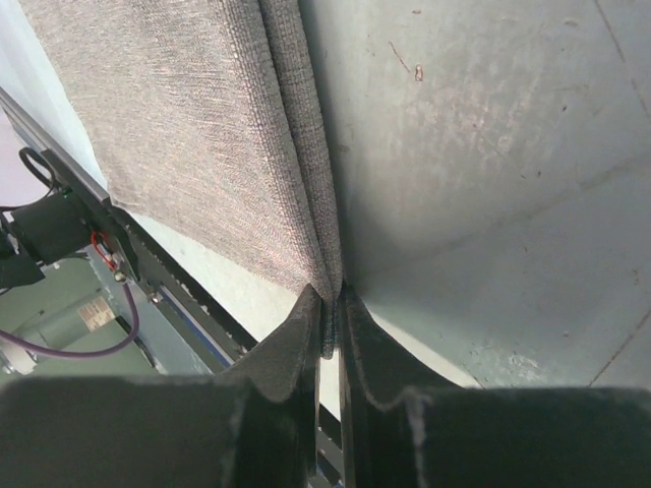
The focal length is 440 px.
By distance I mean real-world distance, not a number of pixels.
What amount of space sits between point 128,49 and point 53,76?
0.187 meters

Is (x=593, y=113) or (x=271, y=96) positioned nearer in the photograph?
(x=593, y=113)

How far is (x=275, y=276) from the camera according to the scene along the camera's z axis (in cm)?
17.6

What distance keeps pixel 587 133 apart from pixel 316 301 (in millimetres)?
80

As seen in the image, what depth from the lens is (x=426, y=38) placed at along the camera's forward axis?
81 millimetres

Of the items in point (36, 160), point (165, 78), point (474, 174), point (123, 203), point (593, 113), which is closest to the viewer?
point (593, 113)

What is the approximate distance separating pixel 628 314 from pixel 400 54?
6.6 cm

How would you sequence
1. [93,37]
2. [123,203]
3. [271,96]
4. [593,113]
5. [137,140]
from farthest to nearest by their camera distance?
[123,203], [137,140], [93,37], [271,96], [593,113]

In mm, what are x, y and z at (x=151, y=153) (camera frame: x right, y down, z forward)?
(-87, -45, 219)

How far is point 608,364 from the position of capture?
0.087 meters

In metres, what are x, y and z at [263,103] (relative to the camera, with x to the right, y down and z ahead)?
(-0.015, -0.035, 0.110)

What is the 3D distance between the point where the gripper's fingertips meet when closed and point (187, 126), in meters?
0.082

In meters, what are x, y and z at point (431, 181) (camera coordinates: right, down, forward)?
(0.024, -0.014, 0.098)

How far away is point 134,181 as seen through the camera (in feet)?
0.874

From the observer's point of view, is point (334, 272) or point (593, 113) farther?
point (334, 272)

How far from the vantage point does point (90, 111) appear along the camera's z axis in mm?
261

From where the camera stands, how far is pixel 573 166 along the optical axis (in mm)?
73

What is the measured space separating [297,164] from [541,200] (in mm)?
63

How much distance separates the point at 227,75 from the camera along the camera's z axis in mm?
117

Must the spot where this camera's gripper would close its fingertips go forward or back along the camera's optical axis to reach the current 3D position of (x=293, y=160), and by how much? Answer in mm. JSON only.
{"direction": "back", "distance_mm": 31}

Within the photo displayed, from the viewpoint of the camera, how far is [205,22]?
11.3 centimetres

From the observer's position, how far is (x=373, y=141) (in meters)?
0.105

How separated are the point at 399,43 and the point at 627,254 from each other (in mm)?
57

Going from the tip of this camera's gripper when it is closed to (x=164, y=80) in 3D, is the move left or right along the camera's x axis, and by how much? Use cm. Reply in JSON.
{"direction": "left", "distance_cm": 6.0}

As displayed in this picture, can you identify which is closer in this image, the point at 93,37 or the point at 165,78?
the point at 165,78

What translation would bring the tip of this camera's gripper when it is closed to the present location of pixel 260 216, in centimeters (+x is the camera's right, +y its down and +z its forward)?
(-2.4, -2.6, 0.0)

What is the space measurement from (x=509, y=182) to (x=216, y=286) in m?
0.224
